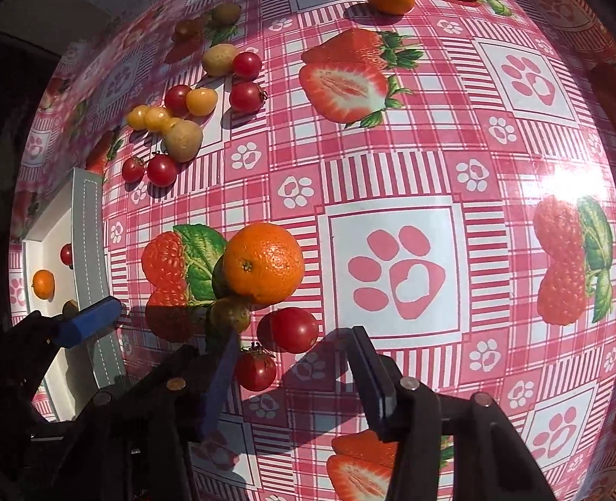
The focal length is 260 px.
[request] Length of the straight line joining the glossy round red cherry tomato near (255, 371) and the dimpled orange mandarin near (264, 262)? Reply in plain English.
[reply] About 5.8 centimetres, straight-line.
[request] Is the camera more than 8 centimetres away from the dimpled orange mandarin near (264, 262)?
[reply] yes
[request] Give the depth of the glossy round red cherry tomato near (255, 371) relative to the camera. Reply in plain English.
[reply] Roughly 12.2 centimetres from the viewpoint.
[request] Looking at this photo, is the surface at (482, 203) or the surface at (124, 361) farther from where the picture was taken? Reply in plain English.
[reply] The surface at (124, 361), I'd say.
[request] Looking at this photo, what's the depth of the surface at (131, 155)? Reply in plain English.
[reply] 18.2 centimetres.
[request] Answer this for the image: the surface at (84, 359) closer to the camera than the surface at (226, 66)?
[reply] no
[request] The surface at (482, 203) to the surface at (226, 66), how far? Reply in plain English.
[reply] Estimated: 18.1 centimetres.
